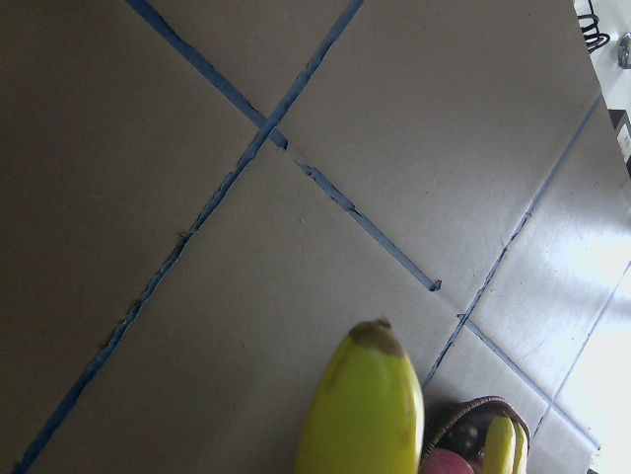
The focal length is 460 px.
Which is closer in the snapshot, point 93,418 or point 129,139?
point 129,139

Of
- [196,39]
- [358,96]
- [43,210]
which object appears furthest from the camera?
[358,96]

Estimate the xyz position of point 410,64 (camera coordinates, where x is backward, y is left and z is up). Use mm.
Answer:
(-448, -93, 171)

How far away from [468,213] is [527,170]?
12.3cm

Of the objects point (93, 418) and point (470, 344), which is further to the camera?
point (470, 344)

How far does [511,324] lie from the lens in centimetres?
69.3

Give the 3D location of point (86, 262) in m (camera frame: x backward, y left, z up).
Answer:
(-0.323, 0.162, -0.016)

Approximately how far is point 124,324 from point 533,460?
85.5 cm

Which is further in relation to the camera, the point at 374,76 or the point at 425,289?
the point at 425,289

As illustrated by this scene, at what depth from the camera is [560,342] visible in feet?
2.66

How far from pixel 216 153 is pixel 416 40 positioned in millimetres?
232

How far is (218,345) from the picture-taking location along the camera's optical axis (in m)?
0.40

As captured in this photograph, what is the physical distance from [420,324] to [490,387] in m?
0.23

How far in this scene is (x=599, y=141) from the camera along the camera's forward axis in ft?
2.32

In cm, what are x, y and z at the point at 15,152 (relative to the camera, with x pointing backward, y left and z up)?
(-28.2, 18.6, 5.4)

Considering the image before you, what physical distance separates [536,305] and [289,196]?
51.1 centimetres

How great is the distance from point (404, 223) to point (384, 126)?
0.364 ft

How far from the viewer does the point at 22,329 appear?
1.016ft

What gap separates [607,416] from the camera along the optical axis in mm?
1070

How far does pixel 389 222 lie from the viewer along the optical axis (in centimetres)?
48.8

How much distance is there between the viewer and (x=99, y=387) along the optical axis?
351 mm

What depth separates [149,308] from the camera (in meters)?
0.36

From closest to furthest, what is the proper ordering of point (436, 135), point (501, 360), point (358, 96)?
point (358, 96)
point (436, 135)
point (501, 360)
